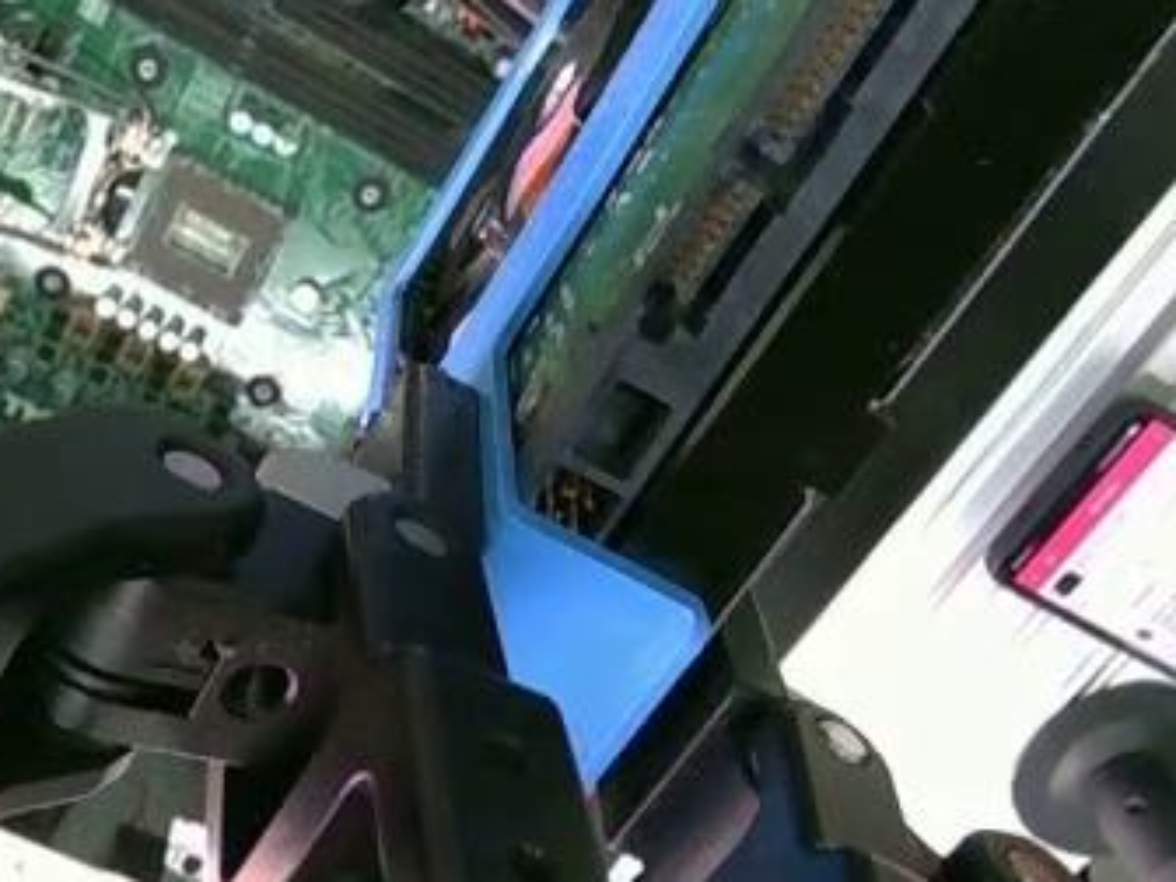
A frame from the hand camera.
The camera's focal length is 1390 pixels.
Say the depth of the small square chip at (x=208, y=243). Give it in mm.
432
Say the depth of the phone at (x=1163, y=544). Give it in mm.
488
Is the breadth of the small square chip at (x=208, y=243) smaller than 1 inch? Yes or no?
no
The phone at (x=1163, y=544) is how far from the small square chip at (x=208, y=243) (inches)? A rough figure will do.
14
